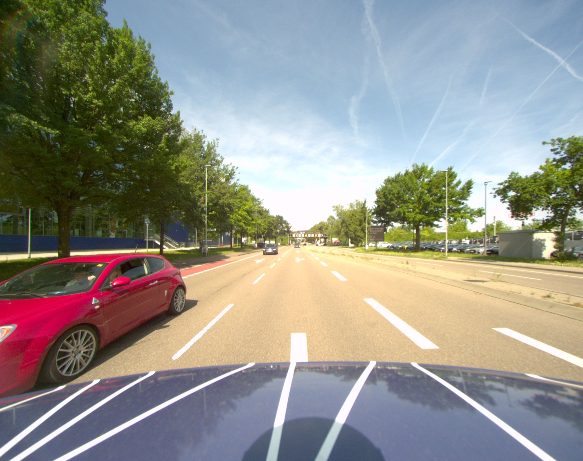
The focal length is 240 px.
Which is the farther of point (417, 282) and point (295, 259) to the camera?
point (295, 259)

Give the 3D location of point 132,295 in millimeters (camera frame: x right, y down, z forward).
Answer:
(-2625, 1081, 3853)

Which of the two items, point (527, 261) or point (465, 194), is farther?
point (465, 194)

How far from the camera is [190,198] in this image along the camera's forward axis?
24772 millimetres

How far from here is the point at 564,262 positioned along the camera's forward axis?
53.7 ft

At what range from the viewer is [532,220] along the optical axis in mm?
18142

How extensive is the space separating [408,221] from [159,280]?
33.9 meters

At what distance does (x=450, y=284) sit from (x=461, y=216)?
31.8m

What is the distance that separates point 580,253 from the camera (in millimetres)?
18374

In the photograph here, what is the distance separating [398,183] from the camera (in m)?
38.1

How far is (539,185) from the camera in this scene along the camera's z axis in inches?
627

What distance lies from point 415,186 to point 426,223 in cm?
598

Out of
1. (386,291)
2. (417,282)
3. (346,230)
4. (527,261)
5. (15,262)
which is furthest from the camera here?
(346,230)

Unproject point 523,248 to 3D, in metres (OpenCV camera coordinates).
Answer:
(21.78, 1.78, 21.86)

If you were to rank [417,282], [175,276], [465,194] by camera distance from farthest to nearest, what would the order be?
[465,194] > [417,282] > [175,276]

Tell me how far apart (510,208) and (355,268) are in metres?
13.8

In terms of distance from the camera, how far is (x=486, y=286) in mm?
7047

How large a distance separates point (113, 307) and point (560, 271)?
20.7 metres

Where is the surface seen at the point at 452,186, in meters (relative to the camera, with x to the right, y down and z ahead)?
(22.10, -5.94, 32.55)

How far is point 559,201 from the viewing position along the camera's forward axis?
14917 mm

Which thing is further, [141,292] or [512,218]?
[512,218]

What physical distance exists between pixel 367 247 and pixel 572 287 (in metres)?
47.5

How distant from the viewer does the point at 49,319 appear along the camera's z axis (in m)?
2.70
